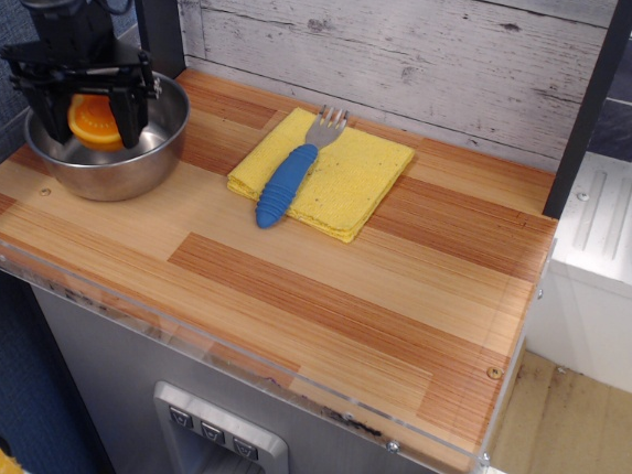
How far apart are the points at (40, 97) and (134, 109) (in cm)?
6.3
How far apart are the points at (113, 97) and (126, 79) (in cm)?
1.4
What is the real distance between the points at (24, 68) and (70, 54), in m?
0.04
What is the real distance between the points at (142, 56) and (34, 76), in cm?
7.6
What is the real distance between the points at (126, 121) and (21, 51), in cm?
7.9
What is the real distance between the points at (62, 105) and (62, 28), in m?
0.08
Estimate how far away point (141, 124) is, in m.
0.47
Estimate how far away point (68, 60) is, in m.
0.41
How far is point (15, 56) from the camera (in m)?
0.42
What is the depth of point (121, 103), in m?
0.43
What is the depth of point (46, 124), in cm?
45.3
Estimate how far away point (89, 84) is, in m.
0.43
